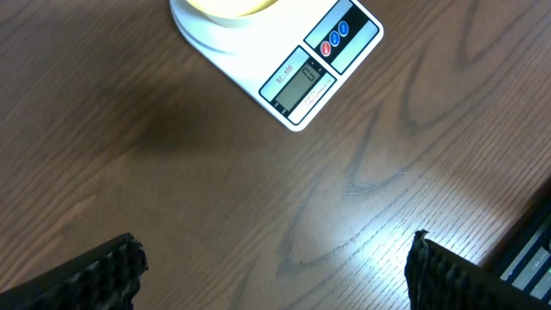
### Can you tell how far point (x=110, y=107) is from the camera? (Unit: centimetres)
roughly 32.0 centimetres

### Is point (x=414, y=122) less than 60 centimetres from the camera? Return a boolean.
true

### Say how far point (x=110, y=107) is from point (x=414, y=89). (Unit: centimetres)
roughly 34.3 centimetres

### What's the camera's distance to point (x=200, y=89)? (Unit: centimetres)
roughly 31.9 centimetres

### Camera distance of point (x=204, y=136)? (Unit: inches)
roughly 12.4 inches

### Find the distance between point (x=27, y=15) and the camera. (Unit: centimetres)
roughly 32.7 centimetres

